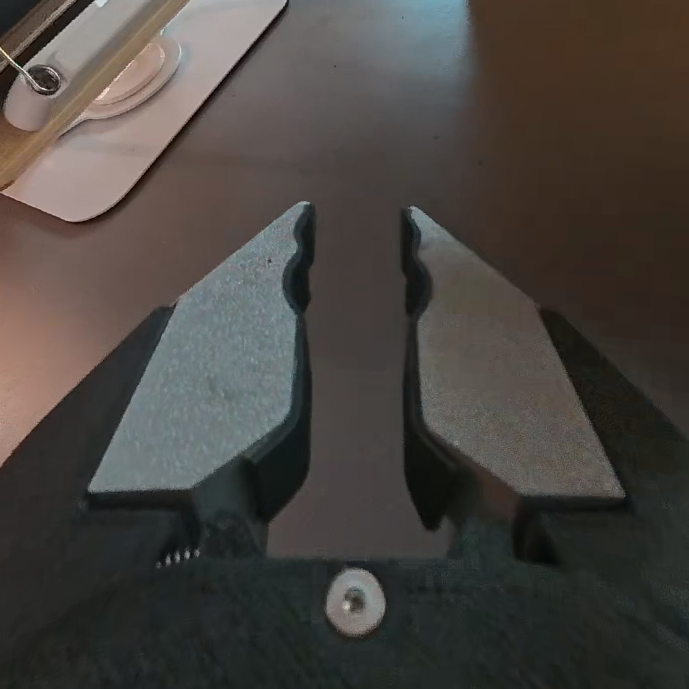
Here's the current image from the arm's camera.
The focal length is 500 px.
[request] Tell me how far into the scene the dark table at pixel 602,175 sits, measured from the camera. (in m)
[reply] 0.186
[request] How far into the scene is the spot at 48,89, counting from the camera? (in m)
[reply] 0.179
[request] Which is closer to where the photo was taken from, the spot at 161,151 or the spot at 638,352?
[reply] spot at 638,352
[request] Let me know the depth of the spot at 604,522. (in m)
[reply] 0.065
[request] camera to the spot at 36,146 distance pls
(in m)
[reply] 0.198
[request] For this image, is the spot at 654,139 less than 0.09 metres away from the camera?
[reply] no
[request] How far away from the viewer does the spot at 313,506 sit? (in m)
[reply] 0.179
